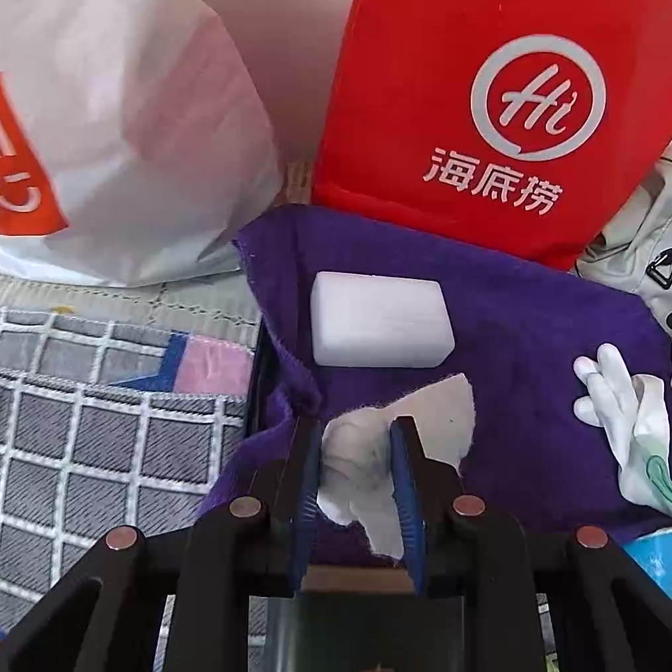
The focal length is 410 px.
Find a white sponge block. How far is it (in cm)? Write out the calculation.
Pixel: (381, 319)
Edges: (310, 319), (450, 320)
Span in pixels = √((450 − 310)² + (320 − 319)²) = 140 px
Real span ≈ 8.5 cm
Distance from the camera = focal length × real span ÷ span in pixels = 410 × 8.5 ÷ 140 = 24.9 cm
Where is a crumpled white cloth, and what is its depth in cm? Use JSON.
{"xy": [427, 416], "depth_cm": 14.4}
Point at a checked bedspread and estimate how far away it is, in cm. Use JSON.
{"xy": [29, 429], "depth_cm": 17.3}
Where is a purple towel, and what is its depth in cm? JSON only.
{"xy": [520, 369], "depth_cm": 27.7}
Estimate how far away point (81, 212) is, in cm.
15.0
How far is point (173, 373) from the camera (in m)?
0.218
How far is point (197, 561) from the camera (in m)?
0.061
